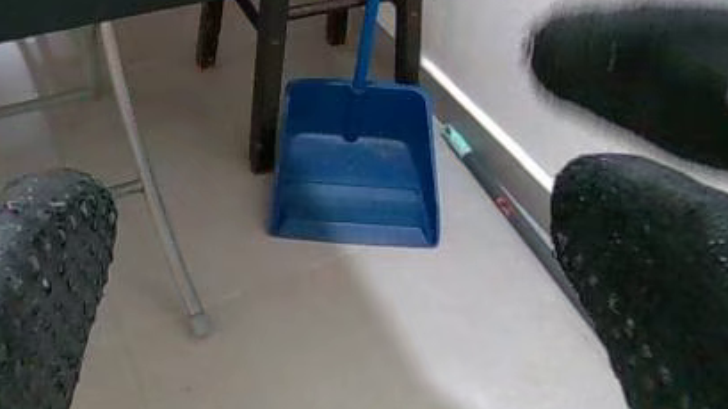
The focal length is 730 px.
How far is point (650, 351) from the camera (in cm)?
7.9
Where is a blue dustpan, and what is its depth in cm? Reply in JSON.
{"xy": [376, 157], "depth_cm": 116.5}
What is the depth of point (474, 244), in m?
1.094
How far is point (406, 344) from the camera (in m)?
0.958
